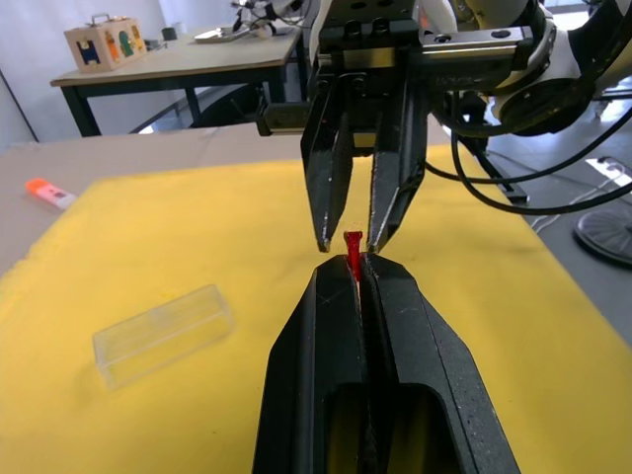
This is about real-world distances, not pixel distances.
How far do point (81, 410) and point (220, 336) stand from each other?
3.66 inches

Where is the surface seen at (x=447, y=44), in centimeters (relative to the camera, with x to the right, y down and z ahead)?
(5.0, -6.9, 14.4)

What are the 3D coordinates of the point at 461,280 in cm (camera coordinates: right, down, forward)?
(11.0, 3.7, 28.6)

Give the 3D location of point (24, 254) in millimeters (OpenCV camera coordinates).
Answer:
(-295, 24, 392)

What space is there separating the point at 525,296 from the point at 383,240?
0.202m

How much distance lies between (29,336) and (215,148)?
14.22 inches

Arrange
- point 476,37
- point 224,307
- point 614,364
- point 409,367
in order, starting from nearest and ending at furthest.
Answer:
point 409,367, point 476,37, point 614,364, point 224,307

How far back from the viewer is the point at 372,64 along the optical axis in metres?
0.151

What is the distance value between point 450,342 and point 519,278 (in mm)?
251

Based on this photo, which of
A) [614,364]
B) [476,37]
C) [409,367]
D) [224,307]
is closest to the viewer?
[409,367]

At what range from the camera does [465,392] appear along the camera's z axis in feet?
0.197

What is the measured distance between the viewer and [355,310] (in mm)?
71

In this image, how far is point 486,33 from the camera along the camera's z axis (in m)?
0.146

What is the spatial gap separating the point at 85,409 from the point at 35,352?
3.07 inches

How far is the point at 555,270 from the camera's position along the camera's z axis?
0.285 m

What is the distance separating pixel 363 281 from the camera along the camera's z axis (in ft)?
0.281

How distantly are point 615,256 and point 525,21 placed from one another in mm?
1009

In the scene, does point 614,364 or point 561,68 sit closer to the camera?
point 614,364

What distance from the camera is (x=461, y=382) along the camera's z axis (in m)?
0.061

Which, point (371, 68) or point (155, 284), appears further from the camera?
point (155, 284)

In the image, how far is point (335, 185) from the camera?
0.137m

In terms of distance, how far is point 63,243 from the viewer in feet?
1.317

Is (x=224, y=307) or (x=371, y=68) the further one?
(x=224, y=307)
